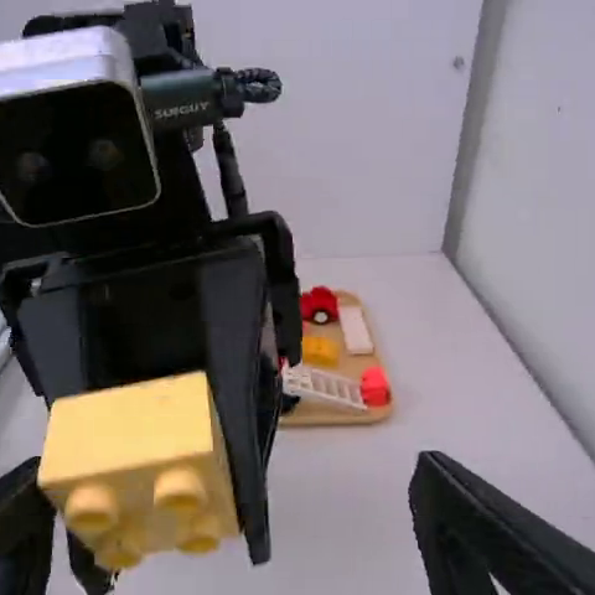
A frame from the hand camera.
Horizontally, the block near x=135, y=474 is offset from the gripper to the left.
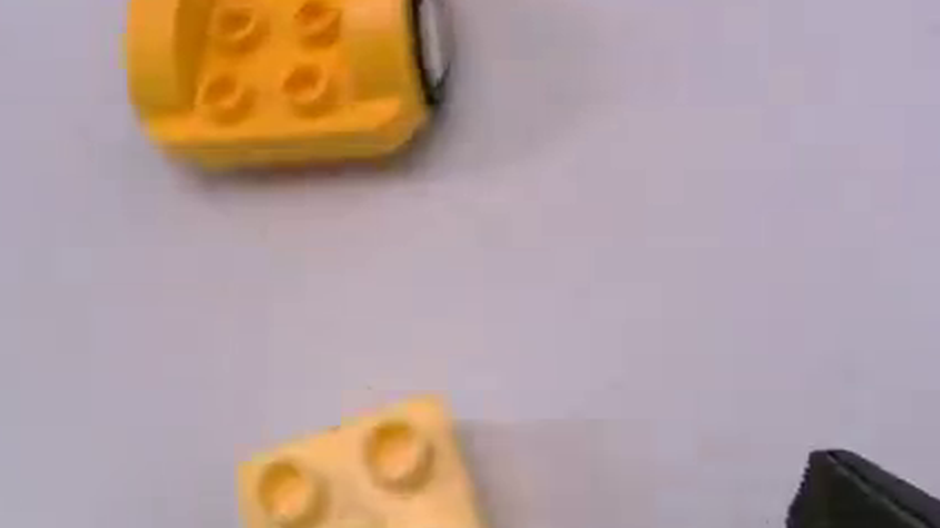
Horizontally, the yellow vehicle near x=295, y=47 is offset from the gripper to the left.
